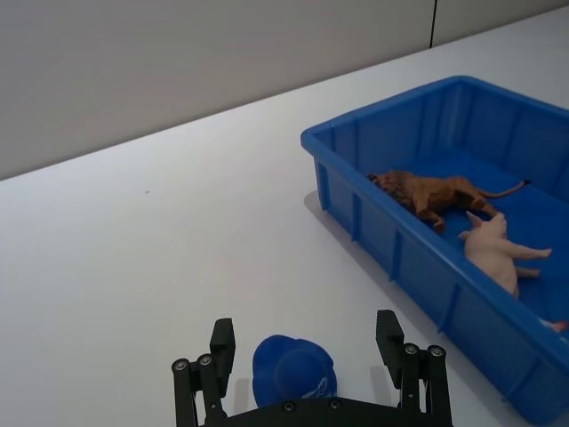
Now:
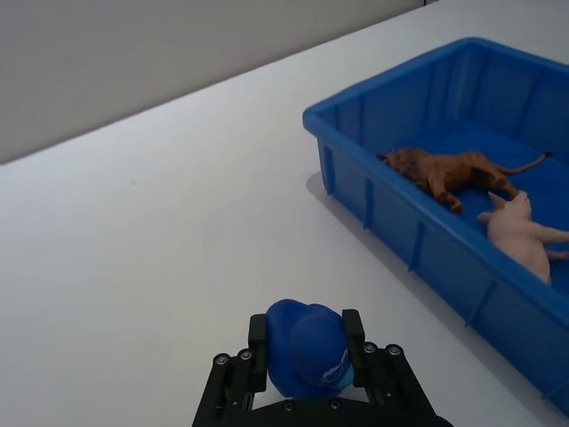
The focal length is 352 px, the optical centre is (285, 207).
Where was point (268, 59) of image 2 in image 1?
[281, 88]
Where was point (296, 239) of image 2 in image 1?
[290, 248]
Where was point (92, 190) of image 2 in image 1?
[110, 196]
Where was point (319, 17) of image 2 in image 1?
[330, 52]
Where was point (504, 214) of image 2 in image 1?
[480, 232]
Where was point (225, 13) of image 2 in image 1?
[243, 46]
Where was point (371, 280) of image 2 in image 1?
[354, 287]
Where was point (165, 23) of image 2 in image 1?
[189, 53]
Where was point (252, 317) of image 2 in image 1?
moved
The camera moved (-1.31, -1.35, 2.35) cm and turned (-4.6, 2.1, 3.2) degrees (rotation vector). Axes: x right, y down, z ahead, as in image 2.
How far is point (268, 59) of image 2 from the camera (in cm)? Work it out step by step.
In image 1: (281, 88)
Lens distortion: small
With the camera's turn undone = (281, 88) rotated by (4.6, -2.1, -3.2) degrees = (260, 56)
Shift in x = 260 - 268 = -8 px, too small to triangulate
Depth ≈ 47.9 cm
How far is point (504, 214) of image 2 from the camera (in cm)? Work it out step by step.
In image 1: (480, 232)
Lens distortion: small
With the camera's turn undone = (480, 232) rotated by (4.6, -2.1, -3.2) degrees = (464, 193)
Shift in x = 464 - 504 = -40 px
Pixels from centre = 464 - 285 = 179 px
Depth = (focal length · move right - pixels from centre · move ahead) / shift = (352 · (-1.31) - 179 · 2.35) / (-40) = (-461.12 - 420.65) / (-40) = -881.77 / (-40) = 22.0 cm
